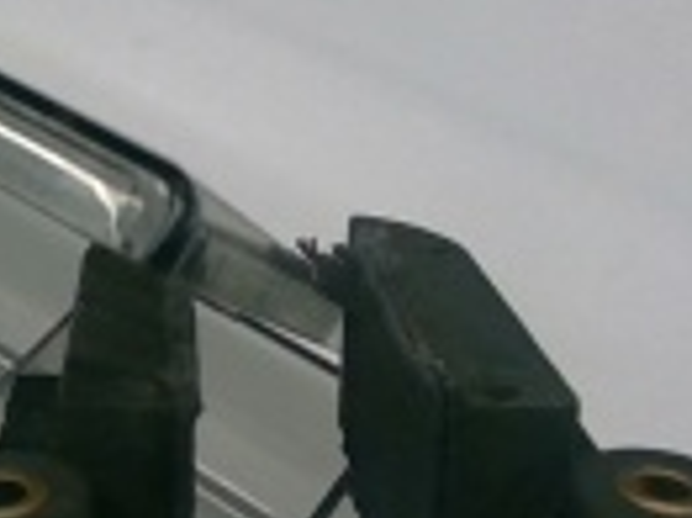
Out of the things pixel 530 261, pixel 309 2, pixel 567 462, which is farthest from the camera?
pixel 309 2

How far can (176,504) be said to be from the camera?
0.075 metres

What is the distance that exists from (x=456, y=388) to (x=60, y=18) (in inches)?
9.75

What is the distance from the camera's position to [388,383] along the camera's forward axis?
0.087 m

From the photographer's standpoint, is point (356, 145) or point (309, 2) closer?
point (356, 145)

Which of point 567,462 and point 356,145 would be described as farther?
point 356,145

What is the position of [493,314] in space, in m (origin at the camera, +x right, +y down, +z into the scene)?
(0.011, 0.004, 0.090)

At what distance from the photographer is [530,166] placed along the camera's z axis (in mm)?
285

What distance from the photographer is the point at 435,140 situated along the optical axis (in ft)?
0.943

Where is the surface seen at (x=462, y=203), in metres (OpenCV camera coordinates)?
(0.026, -0.013, 0.274)

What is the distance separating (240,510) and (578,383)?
77 mm

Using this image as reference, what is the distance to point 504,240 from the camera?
0.881 ft

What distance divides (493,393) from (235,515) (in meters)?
0.143

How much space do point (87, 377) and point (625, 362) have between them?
7.47 inches

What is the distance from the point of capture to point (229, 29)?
0.305 m

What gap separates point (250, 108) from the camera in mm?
286

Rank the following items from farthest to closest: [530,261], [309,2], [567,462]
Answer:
[309,2] → [530,261] → [567,462]

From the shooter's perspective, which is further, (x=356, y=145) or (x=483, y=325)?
(x=356, y=145)

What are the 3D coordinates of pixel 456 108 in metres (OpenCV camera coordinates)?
(0.027, -0.038, 0.296)

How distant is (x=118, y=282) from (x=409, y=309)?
0.91 inches

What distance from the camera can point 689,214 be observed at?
11.13 inches

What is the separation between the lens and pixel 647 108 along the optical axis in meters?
0.305

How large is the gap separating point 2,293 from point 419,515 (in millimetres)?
175
